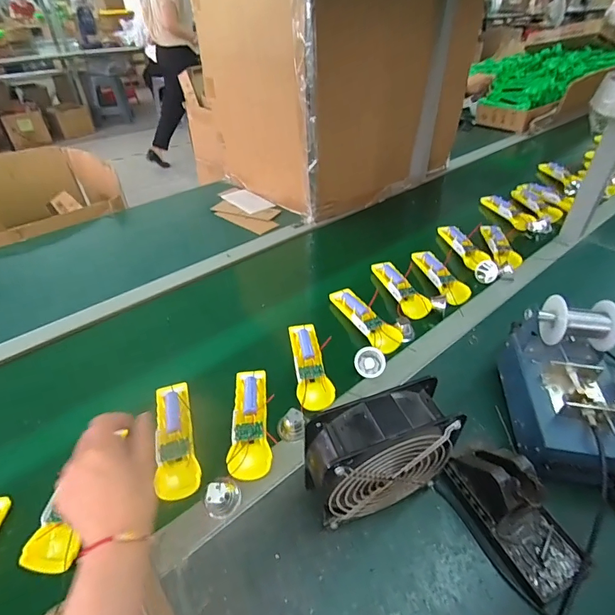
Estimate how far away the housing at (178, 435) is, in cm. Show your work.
Edge pixels: (178, 383), (178, 501)
Physical span ≈ 15.6 cm
Span in pixels = 501 - 383 = 118 px
Focal length ≈ 390 px
Distance = focal length × physical span / span in pixels = 390 × 15.6 / 118 = 51.6 cm
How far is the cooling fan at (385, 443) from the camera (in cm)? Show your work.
Edge pixels: (304, 479), (466, 418)
Physical span ≈ 18.5 cm
Span in pixels = √((466 - 304)² + (479 - 418)²) = 173 px
Distance = focal length × physical span / span in pixels = 390 × 18.5 / 173 = 41.7 cm
